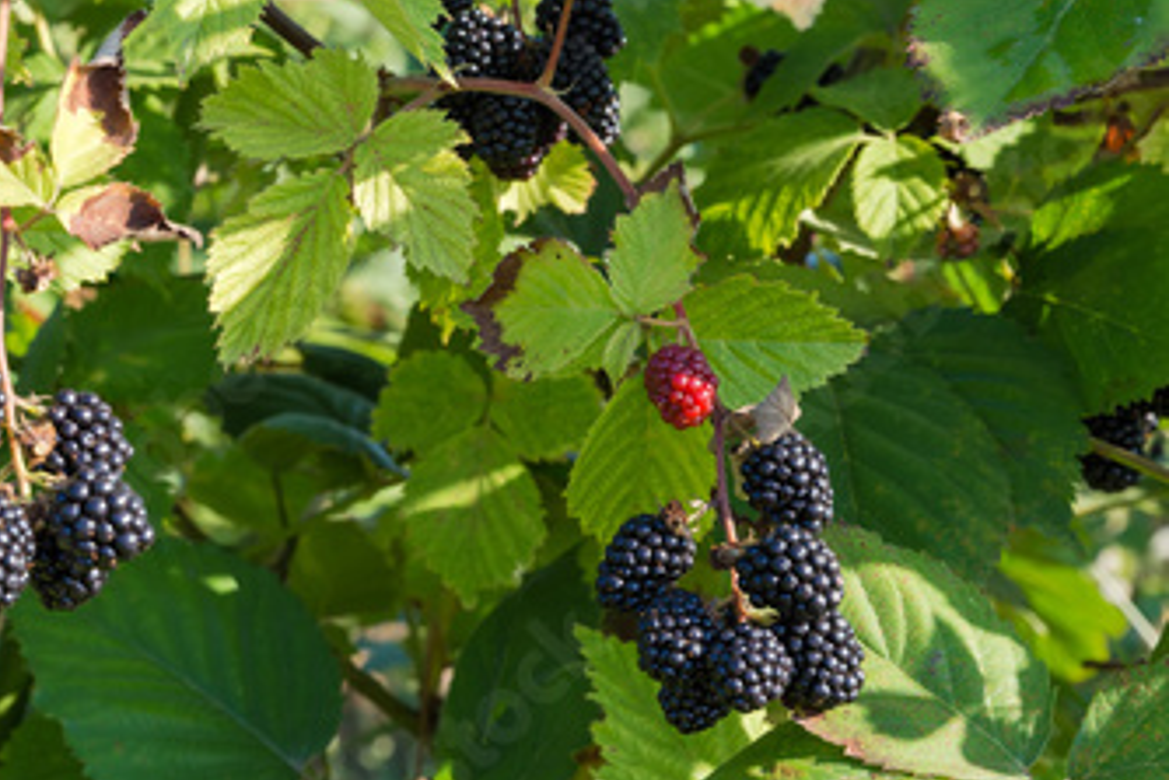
please estimate depth for the cluster of dark berries located at (526, 61)
I need it in cm. Answer in JSON.
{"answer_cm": 48.8}
please estimate depth for the large green leaf located at (187, 683)
I need it in cm. Answer in JSON.
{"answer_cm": 57.5}
